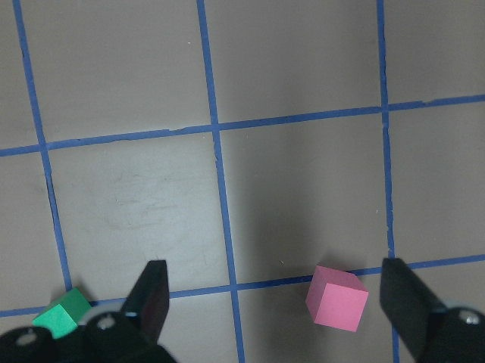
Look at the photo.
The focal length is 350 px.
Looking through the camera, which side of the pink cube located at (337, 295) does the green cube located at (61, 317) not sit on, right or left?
right
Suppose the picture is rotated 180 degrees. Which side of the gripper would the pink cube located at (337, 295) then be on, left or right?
left
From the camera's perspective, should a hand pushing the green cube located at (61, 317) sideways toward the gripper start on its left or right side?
left
